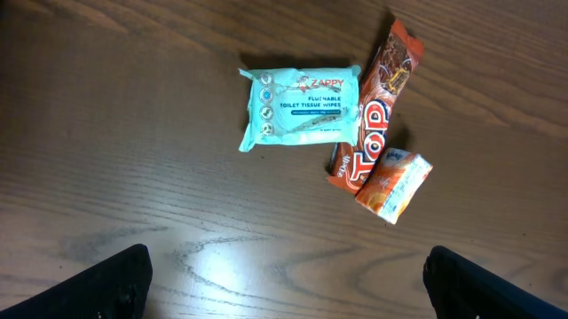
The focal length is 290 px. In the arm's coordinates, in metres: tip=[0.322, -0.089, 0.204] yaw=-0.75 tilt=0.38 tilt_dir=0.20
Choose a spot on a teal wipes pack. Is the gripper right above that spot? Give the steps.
Teal wipes pack: pixel (303, 102)
Where the gripper would land: (238, 162)
Gap right in the image ≈ 0.059 m
Gap up in the image ≈ 0.061 m
Image right, in the arm's axes = (cos(yaw), sin(yaw)) = (cos(-0.75), sin(-0.75)) = (0.732, -0.682)
Image up, in the arm's axes = (-sin(yaw), cos(yaw)) = (0.682, 0.732)
Move = gap right · image right + gap up · image up = 0.059 · (0.732, -0.682) + 0.061 · (0.682, 0.732) = (0.085, 0.004) m
Goal = tip + move = (0.322, -0.089) + (0.085, 0.004) = (0.407, -0.085) m
Length of the move = √(0.085² + 0.004²) = 0.085 m
Lined up (within 0.02 m)? 0.085 ≥ 0.02, so no
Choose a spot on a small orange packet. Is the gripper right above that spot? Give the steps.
Small orange packet: pixel (403, 168)
Where the gripper would land: (238, 162)
Gap right in the image ≈ 0.158 m
Gap up in the image ≈ -0.002 m
Image right, in the arm's axes = (cos(yaw), sin(yaw)) = (cos(-0.75), sin(-0.75)) = (0.732, -0.682)
Image up, in the arm's axes = (-sin(yaw), cos(yaw)) = (0.682, 0.732)
Move = gap right · image right + gap up · image up = 0.158 · (0.732, -0.682) + (-0.002) · (0.682, 0.732) = (0.114, -0.109) m
Goal = tip + move = (0.322, -0.089) + (0.114, -0.109) = (0.436, -0.198) m
Length of the move = √(0.114² + (-0.109)²) = 0.158 m
Lined up (within 0.02 m)? 0.158 ≥ 0.02, so no
